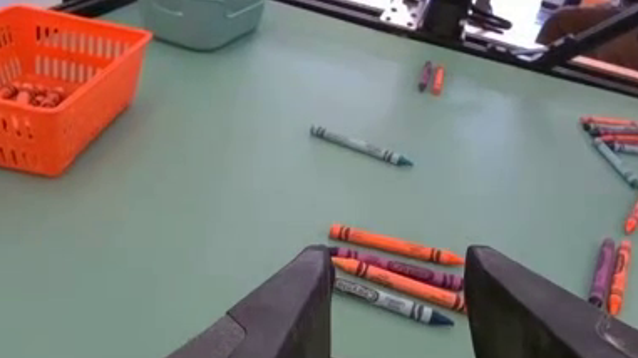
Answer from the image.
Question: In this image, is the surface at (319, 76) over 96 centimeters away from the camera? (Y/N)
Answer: N

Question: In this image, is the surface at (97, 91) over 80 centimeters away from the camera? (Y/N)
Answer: N

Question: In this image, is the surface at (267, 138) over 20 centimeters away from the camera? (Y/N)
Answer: Y

